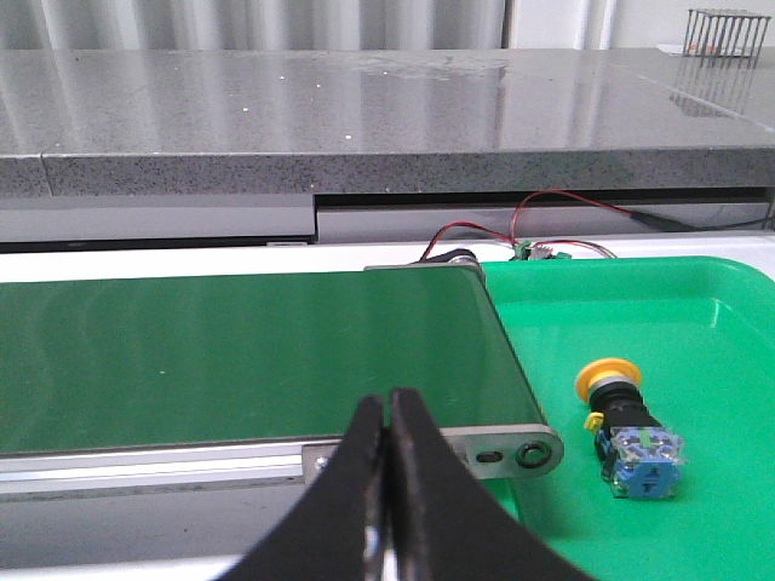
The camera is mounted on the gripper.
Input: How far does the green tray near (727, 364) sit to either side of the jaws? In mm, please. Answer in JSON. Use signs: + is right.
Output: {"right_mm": 223}
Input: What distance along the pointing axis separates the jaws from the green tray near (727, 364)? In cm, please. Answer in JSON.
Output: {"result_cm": 24.6}
